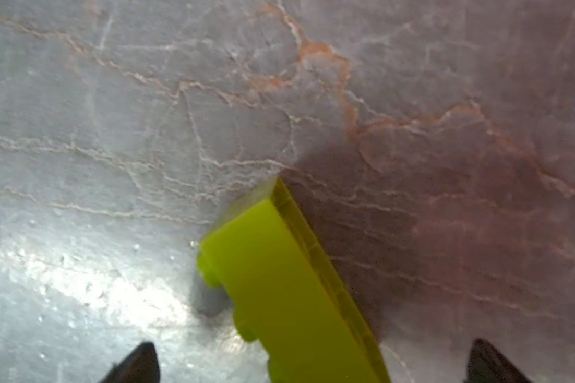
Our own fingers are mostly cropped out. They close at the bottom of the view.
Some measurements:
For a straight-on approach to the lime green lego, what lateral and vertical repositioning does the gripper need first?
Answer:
Left: 9 mm / up: 34 mm.
